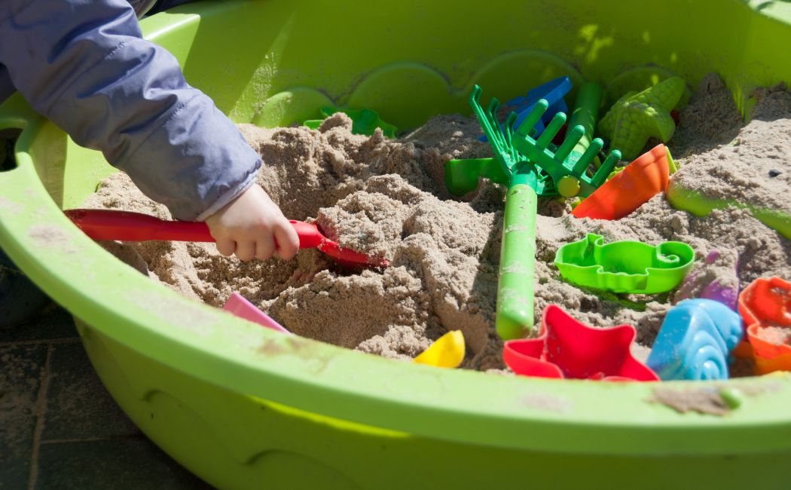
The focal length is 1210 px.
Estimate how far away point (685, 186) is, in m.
0.97
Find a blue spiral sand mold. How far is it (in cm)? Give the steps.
Location: (695, 341)
Endpoints: (654, 372), (734, 312)
Size in the image = sqrt((734 - 654)**2 + (372 - 312)**2) = 100 px
Actual size ~ 6.5 cm
Depth = focal length * actual size / size in the image = 1210 * 6.5 / 100 = 78.7 cm
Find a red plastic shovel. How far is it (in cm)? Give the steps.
Location: (196, 233)
Endpoints: (63, 211), (389, 261)
Size in the image = sqrt((389 - 63)**2 + (261 - 211)**2) = 330 px
Actual size ~ 25.0 cm
Depth = focal length * actual size / size in the image = 1210 * 25.0 / 330 = 91.7 cm
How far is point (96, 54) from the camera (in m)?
0.90
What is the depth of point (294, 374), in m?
0.68
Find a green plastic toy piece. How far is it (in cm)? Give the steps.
Location: (512, 220)
Endpoints: (496, 99), (522, 336)
Size in the image = sqrt((522 - 496)**2 + (336 - 99)**2) = 238 px
Actual size ~ 18.1 cm
Depth = focal length * actual size / size in the image = 1210 * 18.1 / 238 = 92.0 cm
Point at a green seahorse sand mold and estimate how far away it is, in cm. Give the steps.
Location: (624, 265)
Endpoints: (554, 262), (691, 267)
Size in the image = sqrt((691 - 554)**2 + (267 - 262)**2) = 137 px
Actual size ~ 10.1 cm
Depth = focal length * actual size / size in the image = 1210 * 10.1 / 137 = 89.2 cm
